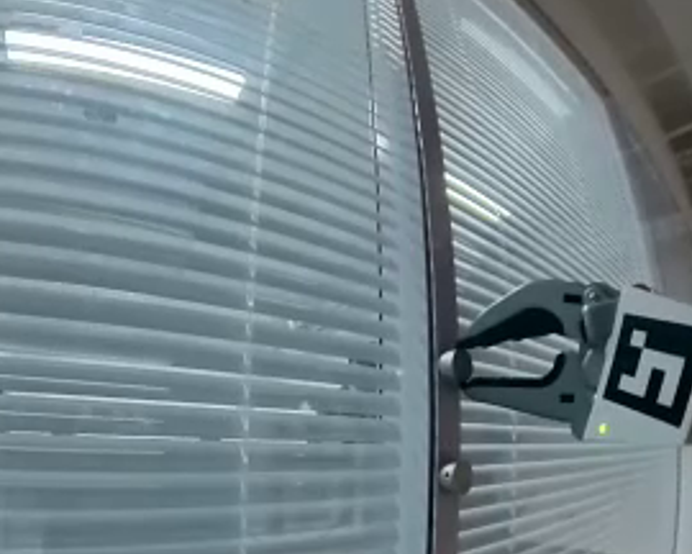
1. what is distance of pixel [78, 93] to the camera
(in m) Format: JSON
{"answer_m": 0.252}
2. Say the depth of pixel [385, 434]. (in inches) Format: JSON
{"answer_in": 11.7}
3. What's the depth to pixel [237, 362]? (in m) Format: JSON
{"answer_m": 0.251}
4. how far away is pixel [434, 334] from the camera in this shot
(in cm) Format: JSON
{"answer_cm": 34.0}
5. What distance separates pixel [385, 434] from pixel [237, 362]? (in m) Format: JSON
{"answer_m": 0.137}
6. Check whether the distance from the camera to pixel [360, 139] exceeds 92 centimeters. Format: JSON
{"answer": false}
